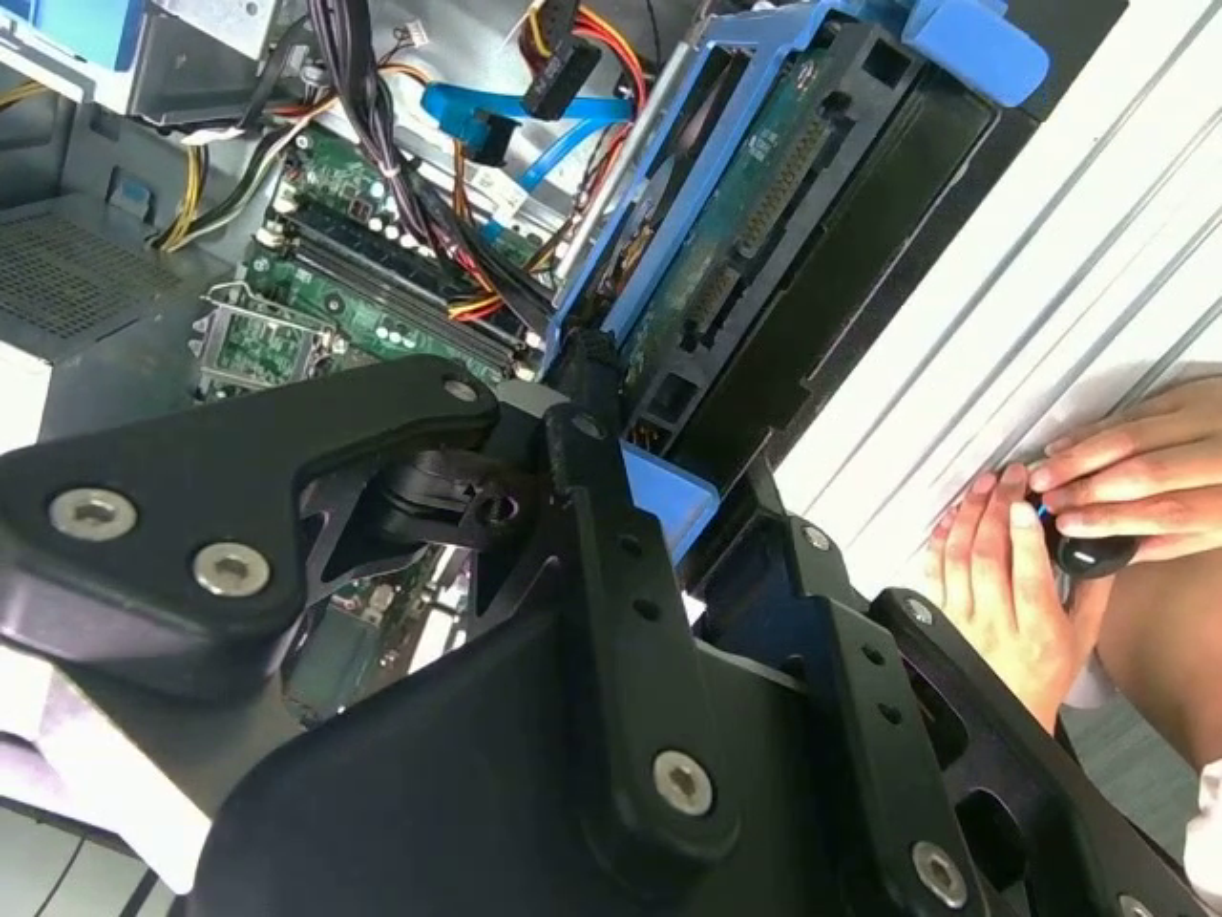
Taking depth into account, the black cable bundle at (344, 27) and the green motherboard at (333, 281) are 0.163 m apart.
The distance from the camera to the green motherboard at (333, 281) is 0.407 m.
